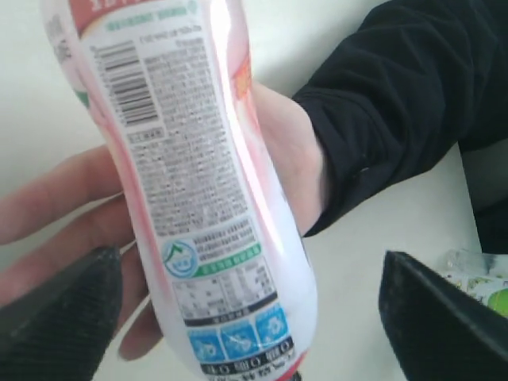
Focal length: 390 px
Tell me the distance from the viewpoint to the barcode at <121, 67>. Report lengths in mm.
97

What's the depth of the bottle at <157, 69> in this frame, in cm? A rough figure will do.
10

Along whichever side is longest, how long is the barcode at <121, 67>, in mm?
20

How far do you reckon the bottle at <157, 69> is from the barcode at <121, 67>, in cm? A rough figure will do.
1

